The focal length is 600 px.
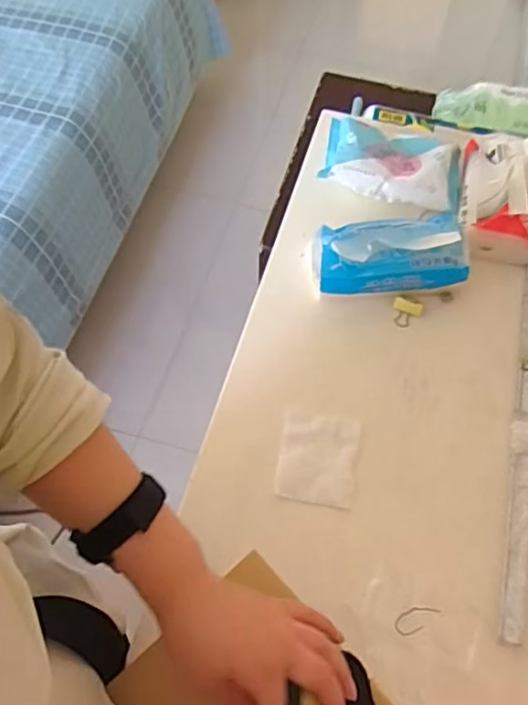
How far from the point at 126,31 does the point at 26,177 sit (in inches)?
18.19

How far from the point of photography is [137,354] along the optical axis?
6.025ft

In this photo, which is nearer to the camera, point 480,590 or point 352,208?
point 480,590

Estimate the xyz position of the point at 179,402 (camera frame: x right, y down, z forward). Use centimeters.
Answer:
(-18.5, 11.0, 131.8)

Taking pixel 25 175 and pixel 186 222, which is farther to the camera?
pixel 186 222

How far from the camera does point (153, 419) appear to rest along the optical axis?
1.323 m

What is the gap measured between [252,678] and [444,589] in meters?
0.205

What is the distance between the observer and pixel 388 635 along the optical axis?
1.681 feet

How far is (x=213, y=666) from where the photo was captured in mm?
409

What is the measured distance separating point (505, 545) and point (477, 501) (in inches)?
1.76

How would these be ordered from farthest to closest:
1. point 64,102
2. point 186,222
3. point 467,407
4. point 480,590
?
1. point 186,222
2. point 64,102
3. point 467,407
4. point 480,590

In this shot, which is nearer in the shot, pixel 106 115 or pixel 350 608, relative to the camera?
pixel 350 608

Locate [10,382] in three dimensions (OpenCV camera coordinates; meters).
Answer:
(-0.152, 0.018, 0.363)

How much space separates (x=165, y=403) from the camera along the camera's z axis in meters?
1.323

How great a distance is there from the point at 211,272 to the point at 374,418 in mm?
1226

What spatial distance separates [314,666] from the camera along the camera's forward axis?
42.1cm

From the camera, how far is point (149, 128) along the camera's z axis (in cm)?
146.9

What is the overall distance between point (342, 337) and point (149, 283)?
1.205 meters

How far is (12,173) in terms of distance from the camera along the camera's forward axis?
1.152m

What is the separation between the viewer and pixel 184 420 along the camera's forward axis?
131.3 centimetres

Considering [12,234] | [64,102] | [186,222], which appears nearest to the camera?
[12,234]

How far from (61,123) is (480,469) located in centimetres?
108.2

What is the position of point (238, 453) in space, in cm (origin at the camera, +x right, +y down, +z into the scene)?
(-2.5, 10.1, 59.6)
